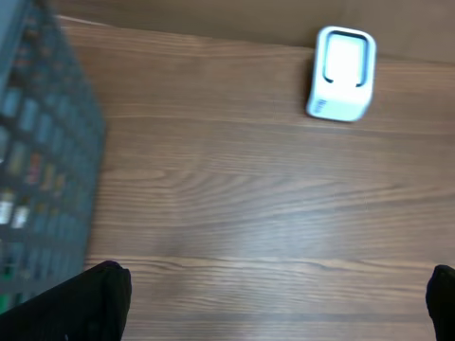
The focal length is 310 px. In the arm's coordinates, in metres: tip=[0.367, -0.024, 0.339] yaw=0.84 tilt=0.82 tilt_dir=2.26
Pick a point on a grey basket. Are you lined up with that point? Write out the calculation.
Grey basket: pixel (36, 116)
Going straight down, the gripper lands at: (232, 282)
Gap right in the picture ≈ -0.172 m
Gap up in the picture ≈ 0.124 m
Picture right, in the arm's axes = (cos(yaw), sin(yaw)) = (cos(0.84), sin(0.84)) = (0.667, 0.745)
Picture up, in the arm's axes = (-sin(yaw), cos(yaw)) = (-0.745, 0.667)
Move = gap right × picture right + gap up × picture up = -0.172 × (0.667, 0.745) + 0.124 × (-0.745, 0.667) = (-0.207, -0.045) m
New position = tip + move = (0.367, -0.024) + (-0.207, -0.045) = (0.160, -0.069) m
Distance to move = √((-0.207)² + (-0.045)²) = 0.212 m
Lined up (within 0.02 m)? 0.212 ≥ 0.02, so no
